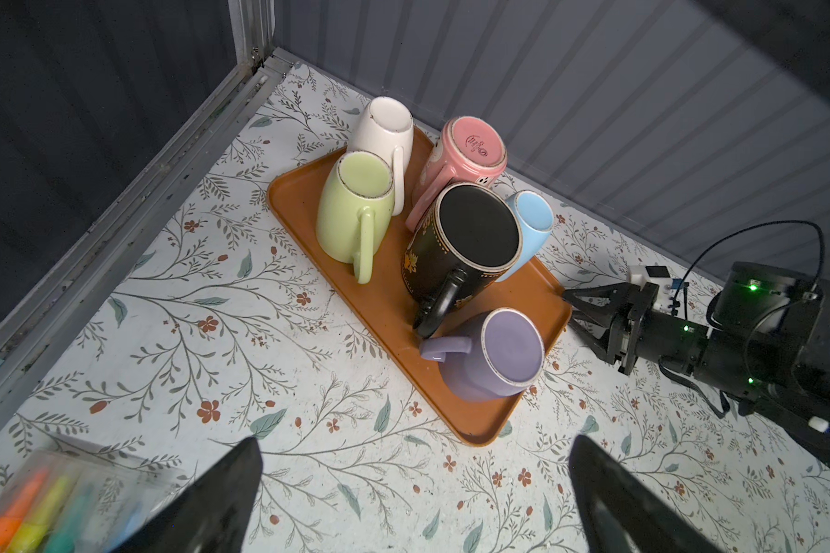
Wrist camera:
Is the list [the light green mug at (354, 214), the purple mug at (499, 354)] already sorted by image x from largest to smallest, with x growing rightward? No
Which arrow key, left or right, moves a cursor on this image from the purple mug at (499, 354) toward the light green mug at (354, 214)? Left
